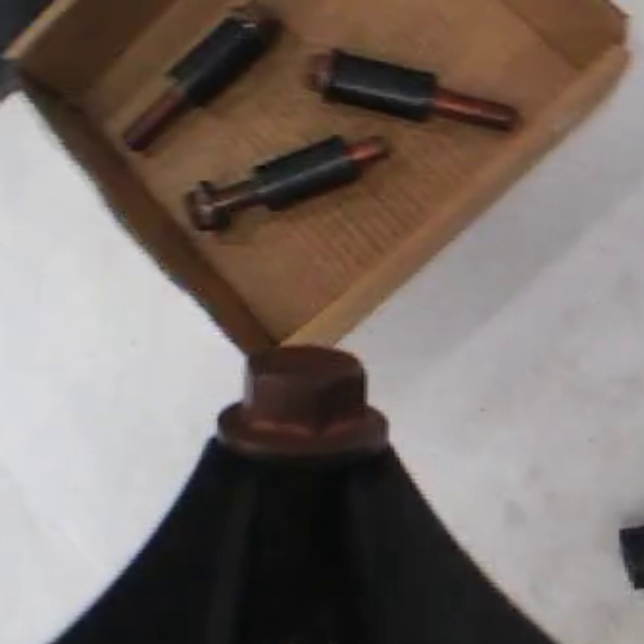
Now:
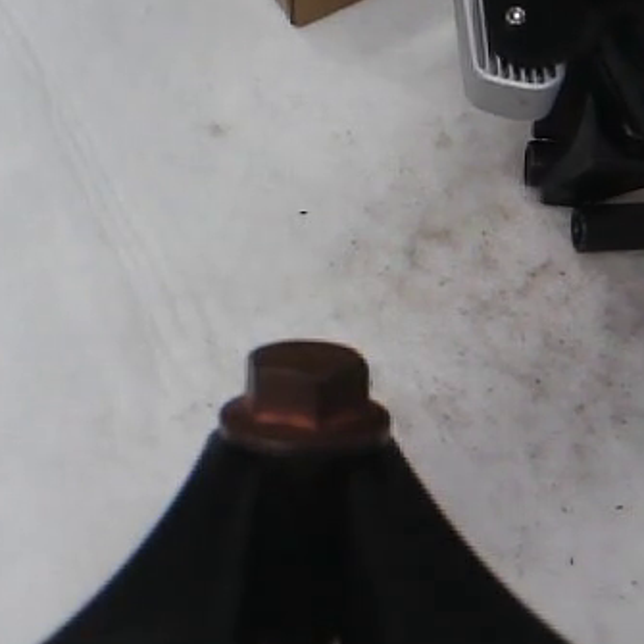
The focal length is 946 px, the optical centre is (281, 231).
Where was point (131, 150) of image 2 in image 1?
hidden
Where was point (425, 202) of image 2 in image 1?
hidden
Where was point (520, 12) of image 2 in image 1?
out of view
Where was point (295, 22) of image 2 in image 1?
hidden
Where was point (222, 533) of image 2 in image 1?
on the gripper
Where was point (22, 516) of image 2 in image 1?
out of view
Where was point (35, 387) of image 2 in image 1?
out of view
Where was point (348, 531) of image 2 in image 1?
on the gripper
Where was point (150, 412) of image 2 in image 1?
out of view
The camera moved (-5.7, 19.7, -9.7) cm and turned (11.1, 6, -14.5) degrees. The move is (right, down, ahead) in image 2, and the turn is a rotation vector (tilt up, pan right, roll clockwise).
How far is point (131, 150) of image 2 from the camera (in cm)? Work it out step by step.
Same point in image 1: hidden, so can't triangulate
Estimated depth: about 39.2 cm
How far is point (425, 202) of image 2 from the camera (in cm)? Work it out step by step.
Same point in image 1: hidden, so can't triangulate
Estimated depth: about 37.6 cm
